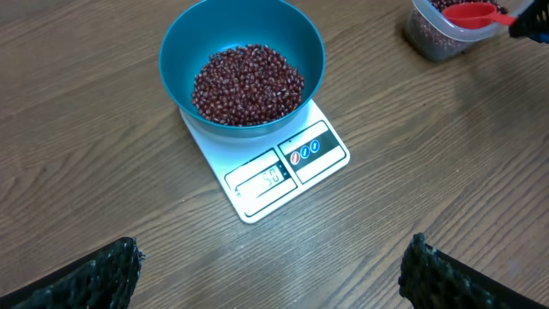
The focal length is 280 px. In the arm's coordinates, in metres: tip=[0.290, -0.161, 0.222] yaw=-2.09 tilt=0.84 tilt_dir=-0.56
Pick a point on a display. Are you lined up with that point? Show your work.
Display: pixel (269, 177)
Where the gripper would land if lowered straight down: (264, 263)
Gap right in the picture ~ 0.004 m
Gap up in the picture ~ 0.094 m
Picture right, in the arm's axes = (cos(yaw), sin(yaw)) = (cos(-2.09), sin(-2.09)) = (-0.496, -0.868)
Picture up, in the arm's axes = (-sin(yaw), cos(yaw)) = (0.868, -0.496)
Move = gap right * picture right + gap up * picture up = 0.004 * (-0.496, -0.868) + 0.094 * (0.868, -0.496) = (0.080, -0.050) m
Goal = tip + move = (0.290, -0.161) + (0.080, -0.050) = (0.370, -0.211) m
Length of the move = sqrt(0.080**2 + (-0.050)**2) = 0.094 m
Lined up (within 0.02 m)? 0.094 >= 0.02, so no
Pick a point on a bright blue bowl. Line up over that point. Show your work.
Bright blue bowl: pixel (221, 24)
Where the gripper would land if lowered straight down: (264, 263)
Gap right in the picture ~ -0.058 m
Gap up in the picture ~ 0.264 m
Picture right, in the arm's axes = (cos(yaw), sin(yaw)) = (cos(-2.09), sin(-2.09)) = (-0.496, -0.868)
Picture up, in the arm's axes = (-sin(yaw), cos(yaw)) = (0.868, -0.496)
Move = gap right * picture right + gap up * picture up = -0.058 * (-0.496, -0.868) + 0.264 * (0.868, -0.496) = (0.258, -0.081) m
Goal = tip + move = (0.290, -0.161) + (0.258, -0.081) = (0.548, -0.242) m
Length of the move = sqrt(0.258**2 + (-0.081)**2) = 0.270 m
Lined up already (within 0.02 m)? 0.270 >= 0.02, so no
